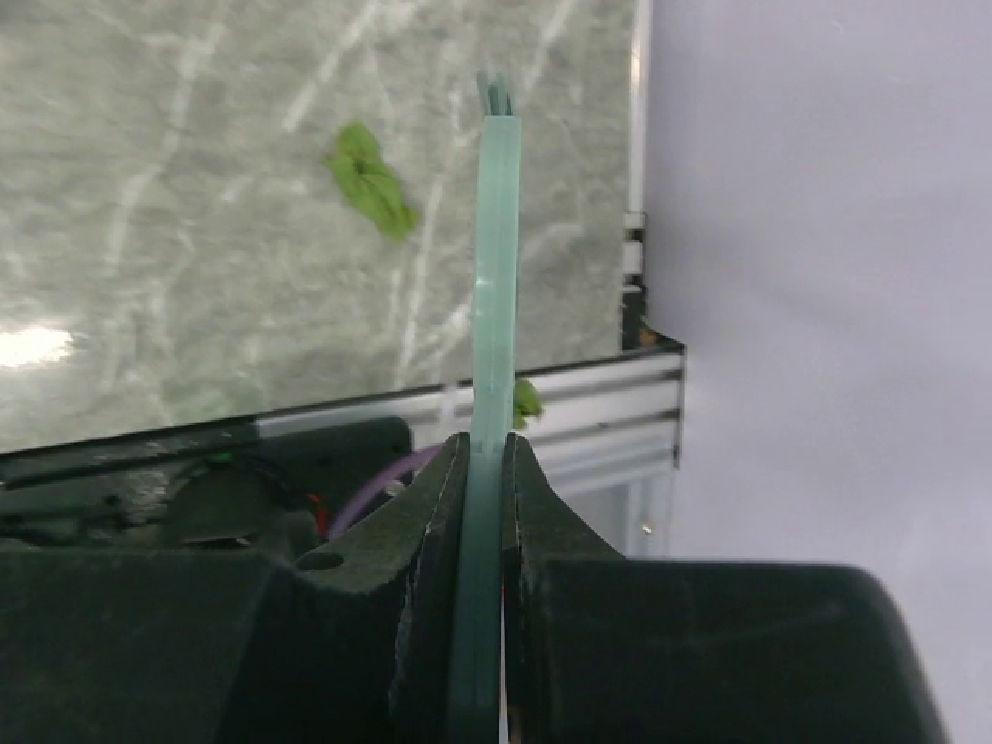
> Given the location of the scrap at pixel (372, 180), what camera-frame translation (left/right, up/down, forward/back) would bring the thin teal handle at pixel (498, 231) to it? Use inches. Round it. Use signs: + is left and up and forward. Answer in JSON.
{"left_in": 3, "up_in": 3, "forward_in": 7}
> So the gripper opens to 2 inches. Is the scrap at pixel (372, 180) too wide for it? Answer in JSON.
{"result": false}
